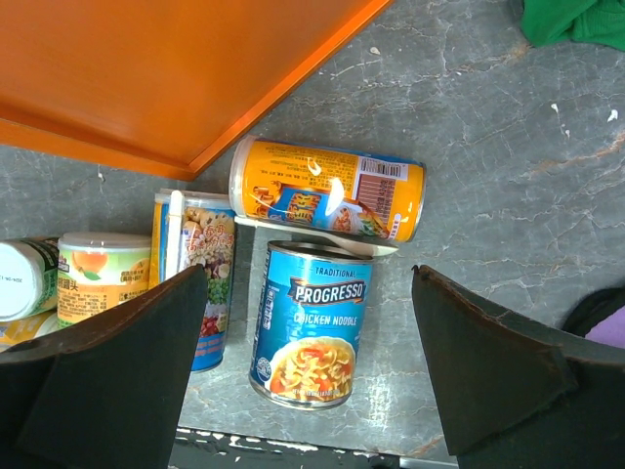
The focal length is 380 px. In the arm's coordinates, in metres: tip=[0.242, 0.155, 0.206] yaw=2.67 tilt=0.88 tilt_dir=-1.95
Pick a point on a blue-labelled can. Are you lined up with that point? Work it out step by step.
Blue-labelled can: pixel (200, 239)
Going straight down, the gripper lands at: (326, 258)
Error right in the picture ≈ -0.098 m
Error up in the picture ≈ 0.013 m
Picture right, in the arm's axes = (cos(yaw), sin(yaw)) = (cos(2.67), sin(2.67)) = (-0.891, 0.454)
Picture up, in the arm's axes = (-sin(yaw), cos(yaw)) = (-0.454, -0.891)
Move = error right · picture right + error up · picture up = -0.098 · (-0.891, 0.454) + 0.013 · (-0.454, -0.891) = (0.081, -0.056) m
New position = tip + move = (0.242, 0.155) + (0.081, -0.056) = (0.323, 0.099) m
Length of the move = √(0.081² + (-0.056)²) = 0.098 m
Lined up (within 0.02 m)? 0.098 ≥ 0.02, so no
